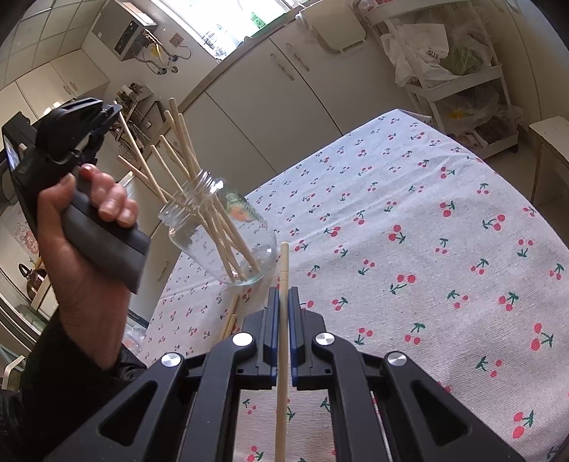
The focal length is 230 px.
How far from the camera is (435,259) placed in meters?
0.127

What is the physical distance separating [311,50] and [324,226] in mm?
803

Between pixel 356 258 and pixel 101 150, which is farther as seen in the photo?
pixel 101 150

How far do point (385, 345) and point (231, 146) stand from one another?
1.085 m

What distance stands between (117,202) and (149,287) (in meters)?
1.207

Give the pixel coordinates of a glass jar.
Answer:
(223, 228)

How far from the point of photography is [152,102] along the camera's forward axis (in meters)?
1.376

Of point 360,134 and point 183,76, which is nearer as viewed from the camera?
point 360,134

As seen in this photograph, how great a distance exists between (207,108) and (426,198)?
1.030 m

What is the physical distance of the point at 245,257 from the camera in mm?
225

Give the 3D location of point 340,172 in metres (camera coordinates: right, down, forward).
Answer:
(0.071, -0.074, 0.279)

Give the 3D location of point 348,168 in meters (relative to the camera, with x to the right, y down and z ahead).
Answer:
(0.081, -0.080, 0.276)

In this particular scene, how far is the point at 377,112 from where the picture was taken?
78.6 centimetres

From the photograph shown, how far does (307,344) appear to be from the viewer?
7.8 cm

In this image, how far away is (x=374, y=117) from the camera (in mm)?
805

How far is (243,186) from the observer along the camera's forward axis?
120.2 centimetres

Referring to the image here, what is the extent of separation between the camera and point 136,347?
24.20 inches

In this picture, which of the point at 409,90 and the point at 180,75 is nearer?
the point at 409,90
